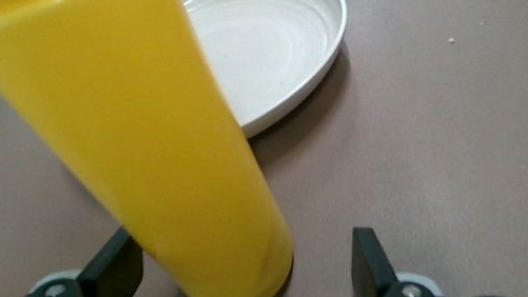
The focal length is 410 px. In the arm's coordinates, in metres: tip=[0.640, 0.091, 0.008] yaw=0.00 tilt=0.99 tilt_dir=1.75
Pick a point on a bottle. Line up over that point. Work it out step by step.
Bottle: at (139, 100)
Where the gripper would land: (250, 239)
Offset right in the image ≈ 0.006 m (measured in the arm's xy plane; from this camera angle, the point appears left of the landing spot)
Offset up in the image ≈ -0.019 m (measured in the arm's xy plane; from this camera angle, the point appears above the landing spot)
Image right, in the arm's axes = (cos(yaw), sin(yaw)) = (cos(0.00), sin(0.00)) = (1.000, 0.000)
Image up, in the arm's axes = (-sin(yaw), cos(yaw)) = (0.000, 1.000)
Move = offset right × image right + offset up × image up = 0.006 × (1.000, 0.000) + (-0.019) × (0.000, 1.000) = (0.006, -0.019) m
Goal = tip + move = (0.640, 0.091) + (0.006, -0.019) = (0.646, 0.072) m
Length of the move = √(0.006² + (-0.019)²) = 0.01992 m
Lined up before the move (within 0.02 m)? 0.01992 < 0.02, so yes
